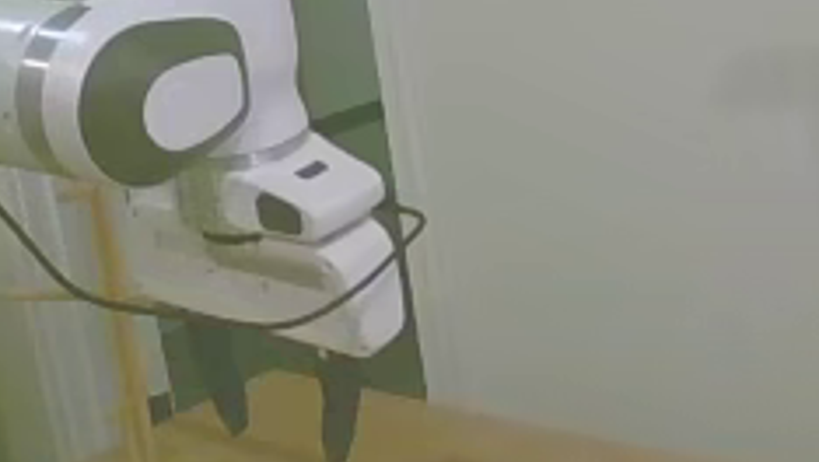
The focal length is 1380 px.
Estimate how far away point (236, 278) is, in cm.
85.0
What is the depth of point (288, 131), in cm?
79.5
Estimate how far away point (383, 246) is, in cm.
80.2
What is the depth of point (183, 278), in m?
0.88
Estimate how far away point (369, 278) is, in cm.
79.1
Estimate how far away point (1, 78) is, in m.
0.71
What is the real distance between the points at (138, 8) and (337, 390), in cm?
27.0
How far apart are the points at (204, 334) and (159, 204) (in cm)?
9.5
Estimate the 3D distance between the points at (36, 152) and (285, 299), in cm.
18.1
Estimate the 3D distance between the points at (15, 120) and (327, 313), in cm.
21.0
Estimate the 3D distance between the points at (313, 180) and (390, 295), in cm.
8.1
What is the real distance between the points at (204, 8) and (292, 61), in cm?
7.1
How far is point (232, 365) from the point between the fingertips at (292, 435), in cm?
6.1
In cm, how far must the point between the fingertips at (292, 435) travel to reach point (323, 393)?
6.9
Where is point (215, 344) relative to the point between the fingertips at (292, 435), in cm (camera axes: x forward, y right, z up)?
-0.9, -4.9, 6.1
